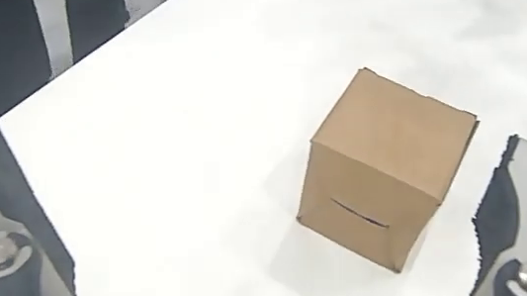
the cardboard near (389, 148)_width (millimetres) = 77
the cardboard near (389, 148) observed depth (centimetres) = 27.0
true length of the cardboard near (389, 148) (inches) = 4.3
